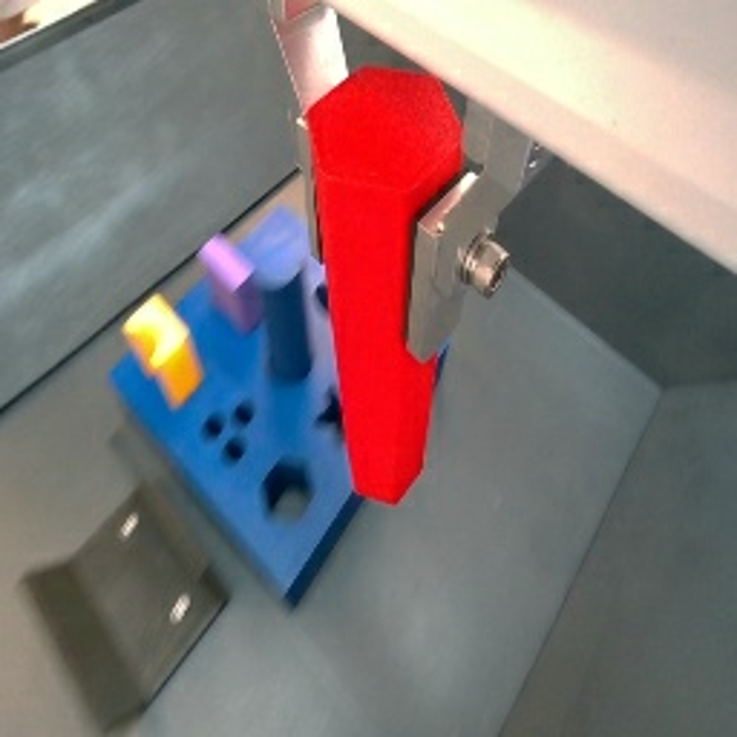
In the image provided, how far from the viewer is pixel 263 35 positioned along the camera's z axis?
57.3 centimetres

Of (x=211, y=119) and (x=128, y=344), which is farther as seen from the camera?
(x=211, y=119)

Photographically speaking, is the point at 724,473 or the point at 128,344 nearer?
the point at 724,473

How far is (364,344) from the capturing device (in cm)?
14.1

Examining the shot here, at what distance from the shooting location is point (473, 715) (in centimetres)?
34.6

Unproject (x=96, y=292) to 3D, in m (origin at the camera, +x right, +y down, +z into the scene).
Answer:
(-0.285, -0.062, 0.481)

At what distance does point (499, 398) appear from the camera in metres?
0.466

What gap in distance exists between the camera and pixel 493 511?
41.5 cm

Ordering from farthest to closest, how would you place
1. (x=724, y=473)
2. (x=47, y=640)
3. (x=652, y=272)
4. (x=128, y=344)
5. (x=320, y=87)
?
(x=128, y=344) → (x=652, y=272) → (x=724, y=473) → (x=47, y=640) → (x=320, y=87)

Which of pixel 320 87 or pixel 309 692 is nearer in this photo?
pixel 320 87

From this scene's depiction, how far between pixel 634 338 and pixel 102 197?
1.910 ft

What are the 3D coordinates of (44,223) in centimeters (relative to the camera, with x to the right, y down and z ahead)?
(-32.4, -11.2, 45.7)

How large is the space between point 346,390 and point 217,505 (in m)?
0.240

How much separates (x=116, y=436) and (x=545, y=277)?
455mm

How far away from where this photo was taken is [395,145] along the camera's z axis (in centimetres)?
11.3

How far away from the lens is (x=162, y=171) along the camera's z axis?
1.687 ft

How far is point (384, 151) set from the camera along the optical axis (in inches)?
4.42

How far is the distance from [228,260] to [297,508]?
17.7cm

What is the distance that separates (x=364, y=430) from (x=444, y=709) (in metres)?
0.259

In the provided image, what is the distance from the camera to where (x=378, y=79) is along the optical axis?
0.128 meters

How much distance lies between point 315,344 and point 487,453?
0.186 metres

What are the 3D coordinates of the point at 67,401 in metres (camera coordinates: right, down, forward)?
(-0.297, 0.025, 0.452)

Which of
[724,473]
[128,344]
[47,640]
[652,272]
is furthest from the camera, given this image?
[128,344]
